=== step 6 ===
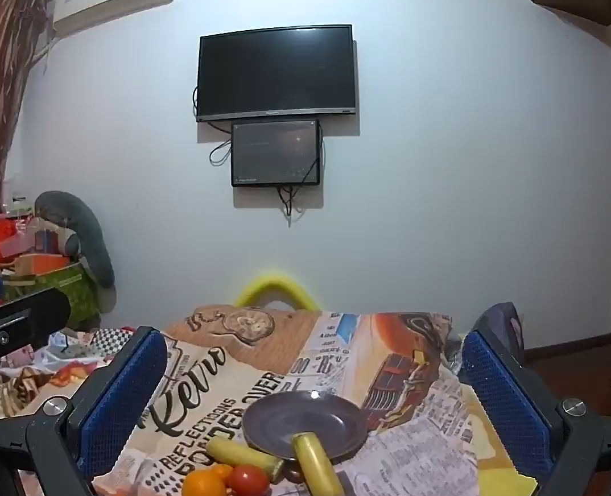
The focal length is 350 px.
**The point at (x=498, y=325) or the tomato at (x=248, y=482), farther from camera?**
point at (x=498, y=325)

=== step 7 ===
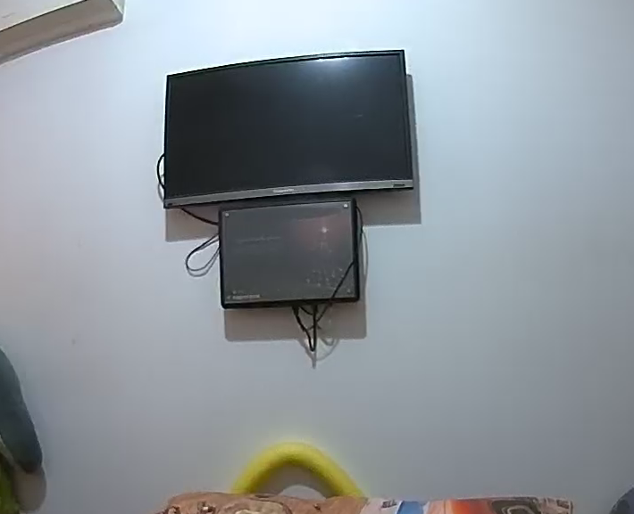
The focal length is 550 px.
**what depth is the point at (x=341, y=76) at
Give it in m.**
1.57

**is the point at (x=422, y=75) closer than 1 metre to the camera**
no

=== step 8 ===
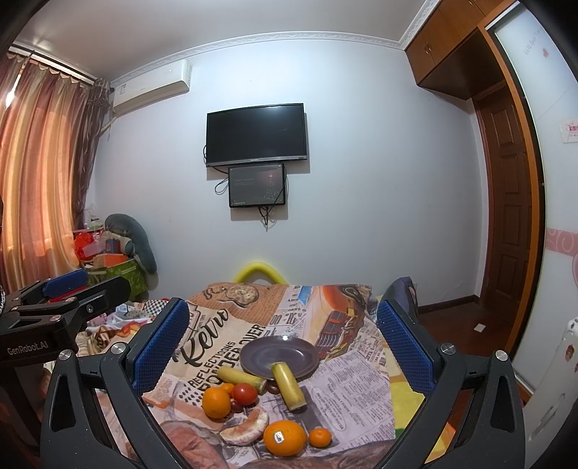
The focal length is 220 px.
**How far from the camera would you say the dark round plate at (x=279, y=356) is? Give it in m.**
0.51

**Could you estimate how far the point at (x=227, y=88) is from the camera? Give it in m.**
1.45

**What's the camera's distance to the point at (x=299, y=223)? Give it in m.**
1.58

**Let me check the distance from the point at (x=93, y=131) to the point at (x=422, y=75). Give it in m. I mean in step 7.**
1.06

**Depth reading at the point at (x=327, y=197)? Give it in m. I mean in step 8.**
1.54

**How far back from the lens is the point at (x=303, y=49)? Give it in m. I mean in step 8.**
1.37

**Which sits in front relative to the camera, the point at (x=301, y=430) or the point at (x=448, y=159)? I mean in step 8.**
point at (x=301, y=430)

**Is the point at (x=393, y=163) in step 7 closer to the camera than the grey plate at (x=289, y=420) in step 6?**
no

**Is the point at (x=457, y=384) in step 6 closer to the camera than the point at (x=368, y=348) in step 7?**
yes

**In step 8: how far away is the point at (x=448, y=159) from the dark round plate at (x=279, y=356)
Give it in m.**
1.98

